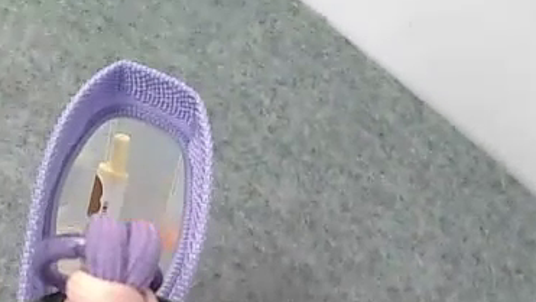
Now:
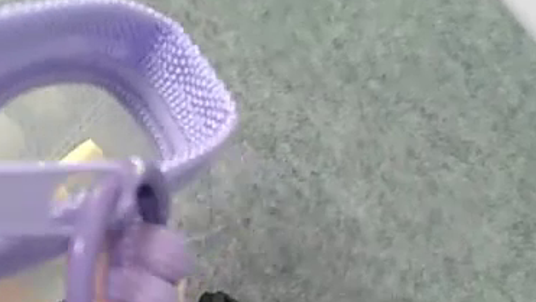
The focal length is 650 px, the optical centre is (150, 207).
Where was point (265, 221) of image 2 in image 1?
[232, 275]
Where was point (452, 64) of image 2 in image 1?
[368, 134]
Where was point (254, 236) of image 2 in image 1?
[225, 287]
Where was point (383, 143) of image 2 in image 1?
[321, 202]
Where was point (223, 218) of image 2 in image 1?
[197, 276]
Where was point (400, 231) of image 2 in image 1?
[347, 270]
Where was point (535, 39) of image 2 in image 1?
[433, 108]
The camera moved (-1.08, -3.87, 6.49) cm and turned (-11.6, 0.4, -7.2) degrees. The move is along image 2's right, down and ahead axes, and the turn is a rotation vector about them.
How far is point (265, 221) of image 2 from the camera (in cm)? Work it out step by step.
In image 1: (232, 275)
Lens distortion: small
Without the rotation = (232, 275) rotated by (11.6, -0.4, 7.2) degrees = (226, 153)
Shift in y = 153 - 221 = -68 px
Pixels from centre = 153 - 207 = -54 px
Depth = (focal length * move down - pixels from centre * move ahead) / shift = (650 * (-3.87) - (-54) * 6.49) / (-68) = (-2515.5 - (-350.46)) / (-68) = -2165.04 / (-68) = 31.8 cm
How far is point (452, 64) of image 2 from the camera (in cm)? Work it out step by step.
In image 1: (368, 134)
Lens distortion: small
Without the rotation = (368, 134) rotated by (11.6, -0.4, 7.2) degrees = (388, 26)
Shift in x = 388 - 452 = -64 px
Pixels from centre = 388 - 150 = 238 px
Depth = (focal length * move right - pixels from centre * move ahead) / shift = (650 * (-1.08) - 238 * 6.49) / (-64) = (-702 - 1544.62) / (-64) = -2246.62 / (-64) = 35.1 cm
